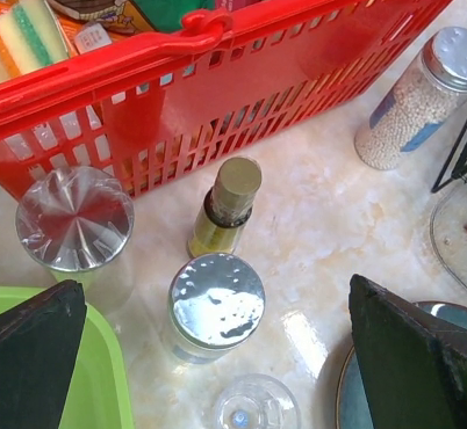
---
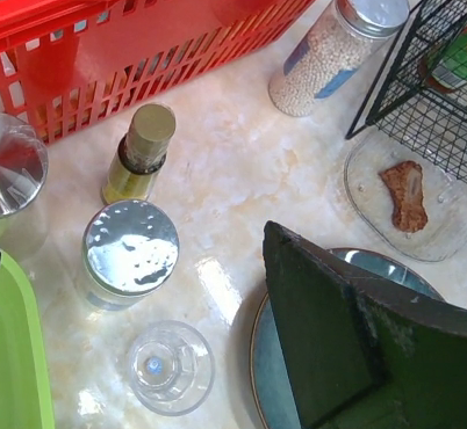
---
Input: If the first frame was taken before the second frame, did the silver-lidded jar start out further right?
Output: yes
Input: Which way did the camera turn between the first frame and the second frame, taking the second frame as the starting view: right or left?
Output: left
